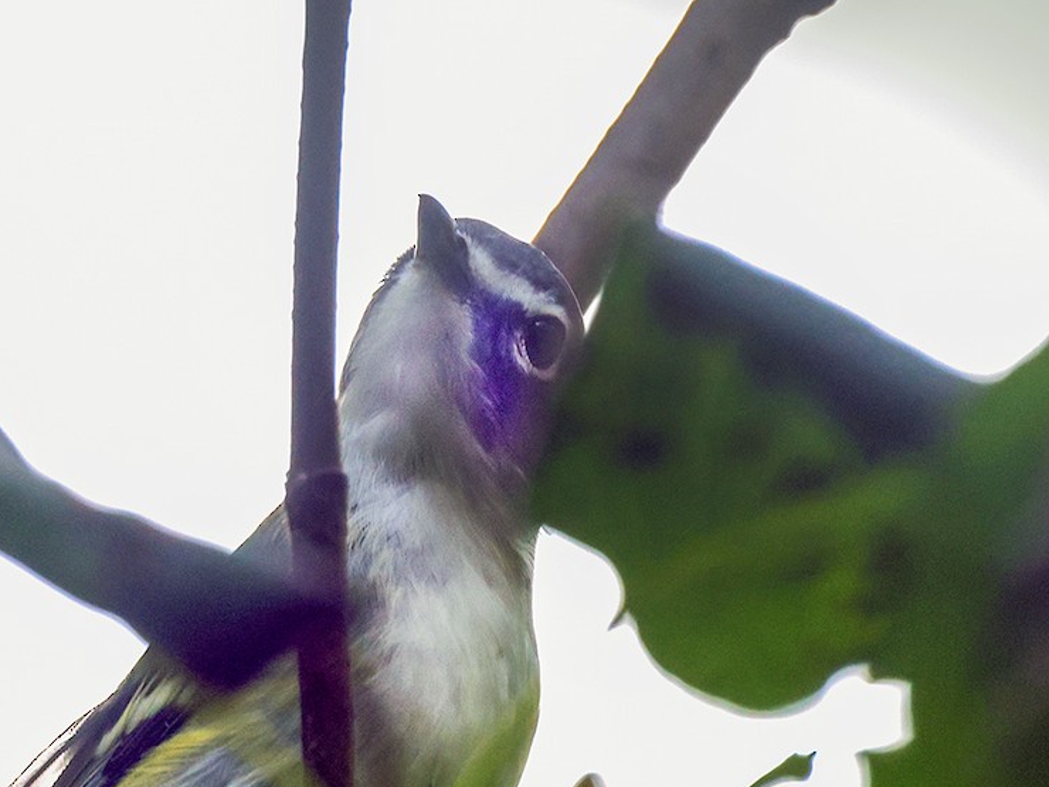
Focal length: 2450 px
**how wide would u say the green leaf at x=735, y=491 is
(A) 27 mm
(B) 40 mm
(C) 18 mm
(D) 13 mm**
(B) 40 mm

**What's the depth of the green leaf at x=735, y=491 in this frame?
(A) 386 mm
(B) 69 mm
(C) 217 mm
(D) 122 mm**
(C) 217 mm

